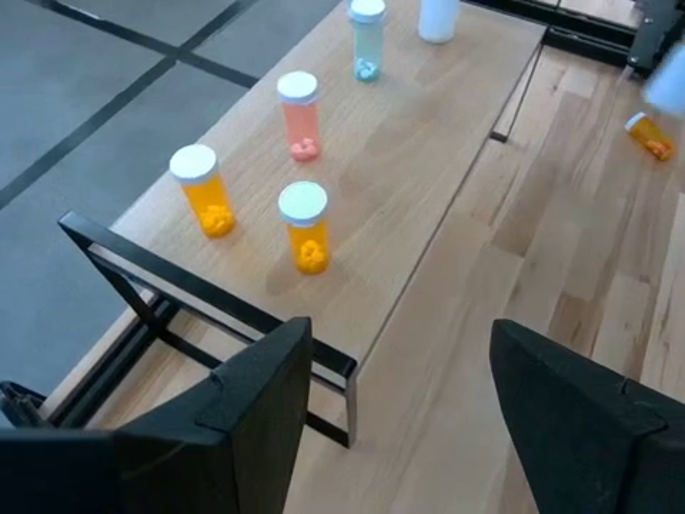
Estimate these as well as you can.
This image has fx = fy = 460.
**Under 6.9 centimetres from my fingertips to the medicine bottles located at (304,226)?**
No.

